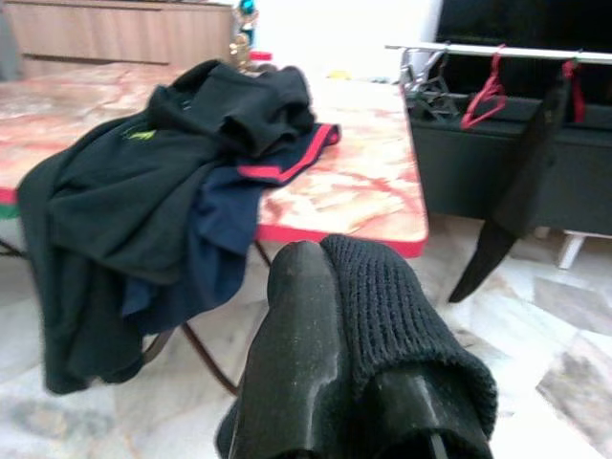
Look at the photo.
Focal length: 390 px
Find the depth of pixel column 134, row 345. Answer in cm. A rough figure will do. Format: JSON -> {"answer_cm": 38}
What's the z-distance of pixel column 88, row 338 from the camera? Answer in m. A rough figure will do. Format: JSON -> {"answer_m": 0.35}
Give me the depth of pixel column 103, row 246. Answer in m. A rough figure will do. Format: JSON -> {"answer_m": 0.28}
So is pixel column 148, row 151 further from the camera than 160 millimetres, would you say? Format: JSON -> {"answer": true}
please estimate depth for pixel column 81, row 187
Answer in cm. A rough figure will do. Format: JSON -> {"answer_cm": 31}
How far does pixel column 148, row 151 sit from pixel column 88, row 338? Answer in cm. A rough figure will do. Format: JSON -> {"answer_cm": 18}
